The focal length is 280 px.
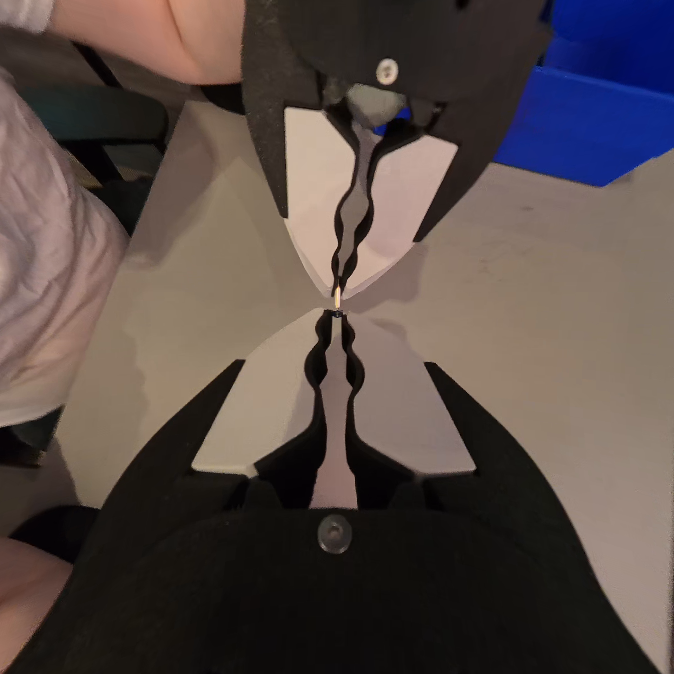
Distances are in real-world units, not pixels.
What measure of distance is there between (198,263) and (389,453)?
292mm

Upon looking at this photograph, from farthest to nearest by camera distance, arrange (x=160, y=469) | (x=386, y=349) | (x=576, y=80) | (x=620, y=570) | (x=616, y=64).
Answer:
(x=616, y=64), (x=620, y=570), (x=576, y=80), (x=386, y=349), (x=160, y=469)

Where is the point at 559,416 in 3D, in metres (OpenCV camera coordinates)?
(0.217, 0.078, 0.276)

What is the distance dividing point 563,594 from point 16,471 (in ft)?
1.791

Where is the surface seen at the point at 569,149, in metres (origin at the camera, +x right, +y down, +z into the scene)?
(0.228, -0.184, 0.277)

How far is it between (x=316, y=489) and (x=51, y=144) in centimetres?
43.9

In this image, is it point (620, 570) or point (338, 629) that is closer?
point (338, 629)

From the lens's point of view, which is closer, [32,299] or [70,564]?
[70,564]

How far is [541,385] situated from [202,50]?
452mm

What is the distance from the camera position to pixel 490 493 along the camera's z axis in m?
0.058

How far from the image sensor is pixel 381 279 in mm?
294

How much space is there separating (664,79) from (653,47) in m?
0.059

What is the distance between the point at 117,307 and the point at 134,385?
0.081 metres

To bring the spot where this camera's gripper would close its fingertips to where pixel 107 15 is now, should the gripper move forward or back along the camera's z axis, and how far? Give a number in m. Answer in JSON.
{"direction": "forward", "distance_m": 0.090}

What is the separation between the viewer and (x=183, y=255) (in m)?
0.292

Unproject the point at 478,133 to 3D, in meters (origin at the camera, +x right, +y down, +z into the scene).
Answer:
(0.049, -0.071, 0.098)

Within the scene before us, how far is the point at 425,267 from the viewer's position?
29.7 cm

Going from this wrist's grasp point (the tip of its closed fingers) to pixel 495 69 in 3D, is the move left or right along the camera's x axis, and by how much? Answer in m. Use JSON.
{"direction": "right", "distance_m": 0.047}

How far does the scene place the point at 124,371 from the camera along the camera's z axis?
0.896ft

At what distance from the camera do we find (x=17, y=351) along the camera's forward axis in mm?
277

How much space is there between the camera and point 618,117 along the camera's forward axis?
0.236 m

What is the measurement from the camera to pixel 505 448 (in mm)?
68

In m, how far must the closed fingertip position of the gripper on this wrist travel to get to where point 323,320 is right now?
0.027

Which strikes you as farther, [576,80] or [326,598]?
[576,80]

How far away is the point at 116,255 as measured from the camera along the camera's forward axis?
365 mm

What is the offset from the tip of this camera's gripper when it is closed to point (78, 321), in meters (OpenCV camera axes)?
(-0.295, -0.007, 0.180)

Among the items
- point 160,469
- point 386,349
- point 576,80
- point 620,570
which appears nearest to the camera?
point 160,469
